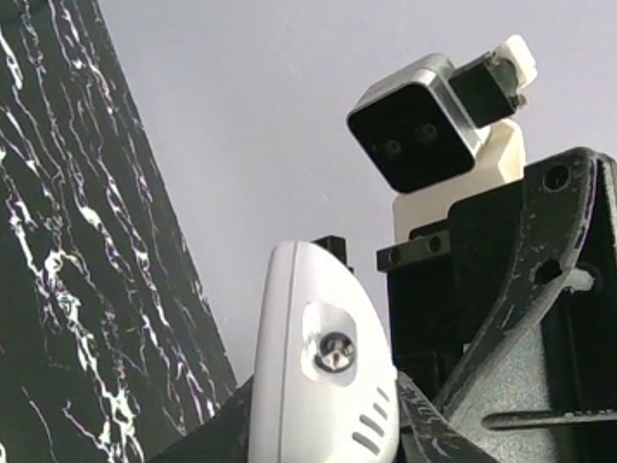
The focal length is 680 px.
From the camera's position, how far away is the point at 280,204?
763mm

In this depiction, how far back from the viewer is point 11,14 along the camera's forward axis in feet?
1.722

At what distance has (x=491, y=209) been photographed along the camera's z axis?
8.95 inches

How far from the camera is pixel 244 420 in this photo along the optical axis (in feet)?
0.352

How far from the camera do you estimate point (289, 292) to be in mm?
94

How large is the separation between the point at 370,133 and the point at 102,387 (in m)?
0.305

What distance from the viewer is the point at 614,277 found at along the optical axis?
0.610 ft

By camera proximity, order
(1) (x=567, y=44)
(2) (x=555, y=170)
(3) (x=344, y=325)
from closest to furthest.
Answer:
(3) (x=344, y=325), (2) (x=555, y=170), (1) (x=567, y=44)

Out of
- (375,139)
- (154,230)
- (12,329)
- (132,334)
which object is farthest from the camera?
(154,230)

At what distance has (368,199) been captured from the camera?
0.749 m

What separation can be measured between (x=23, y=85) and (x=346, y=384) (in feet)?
1.608

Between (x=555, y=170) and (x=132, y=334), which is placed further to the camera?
(x=132, y=334)

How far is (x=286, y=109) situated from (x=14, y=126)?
328mm

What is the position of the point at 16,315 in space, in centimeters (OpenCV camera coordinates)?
(-17.7, 5.1, 41.1)

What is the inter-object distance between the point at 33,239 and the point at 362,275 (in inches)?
15.34

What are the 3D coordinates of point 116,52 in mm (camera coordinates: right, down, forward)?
(-197, -183, 724)

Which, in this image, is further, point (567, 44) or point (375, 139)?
point (567, 44)

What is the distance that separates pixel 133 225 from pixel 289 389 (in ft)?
1.805

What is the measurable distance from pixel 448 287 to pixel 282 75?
532 mm

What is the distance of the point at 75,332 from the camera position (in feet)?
1.521

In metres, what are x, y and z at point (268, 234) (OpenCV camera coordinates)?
(-0.044, 0.004, 0.769)

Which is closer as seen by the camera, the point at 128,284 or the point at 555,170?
the point at 555,170

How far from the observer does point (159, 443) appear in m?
0.527
